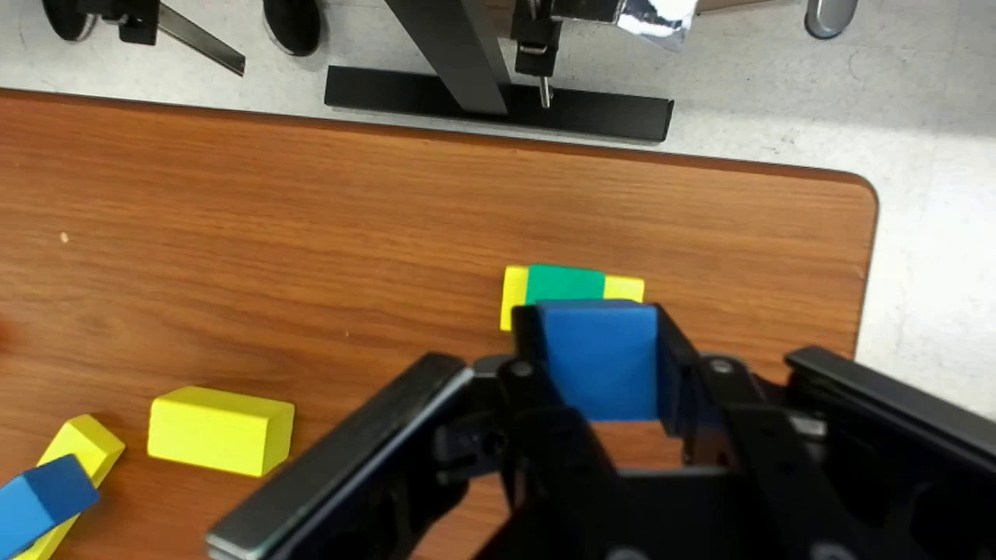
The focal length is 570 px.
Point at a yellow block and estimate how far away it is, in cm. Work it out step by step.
Pixel: (219, 430)
Edges: (213, 468), (226, 392)
Apparent size = √((226 − 213)² + (468 − 392)²) = 77 px
Physical size ≈ 3.7 cm
Depth = focal length × physical size ÷ apparent size = 570 × 3.7 ÷ 77 = 27.4 cm
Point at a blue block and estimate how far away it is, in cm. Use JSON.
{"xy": [600, 331], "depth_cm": 14.8}
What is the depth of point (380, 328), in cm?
28.6
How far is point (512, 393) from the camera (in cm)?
11.7
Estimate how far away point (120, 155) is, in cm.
29.7
